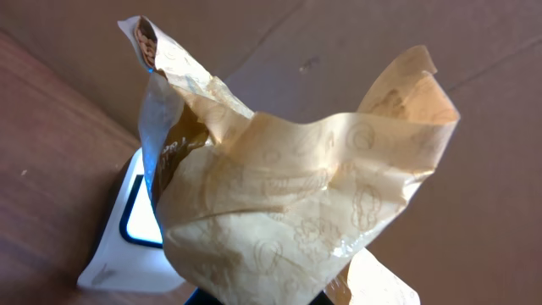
**Looking at this photo, what's the depth of the spot at pixel (476, 52)? Answer in a sentence.**
Its depth is about 21.8cm.

**Looking at this photo, what's the depth of the spot at pixel (80, 50)? Answer in a sentence.**
Its depth is about 31.1cm.

**Looking at this photo, what's the depth of the spot at pixel (472, 119)? Answer in a sentence.**
Its depth is about 24.9cm.

**Looking at this photo, what's the depth of the spot at pixel (478, 149)? Answer in a sentence.**
Its depth is about 26.5cm.

